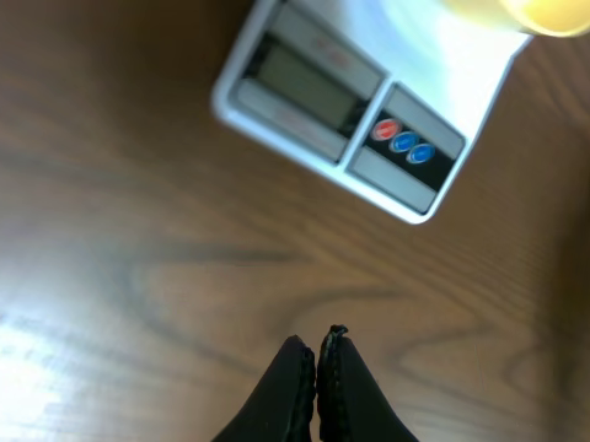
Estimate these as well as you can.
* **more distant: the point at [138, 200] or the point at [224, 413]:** the point at [224, 413]
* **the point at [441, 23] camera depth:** 20 centimetres
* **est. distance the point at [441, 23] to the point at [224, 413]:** 24 centimetres
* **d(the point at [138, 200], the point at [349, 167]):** 11 centimetres
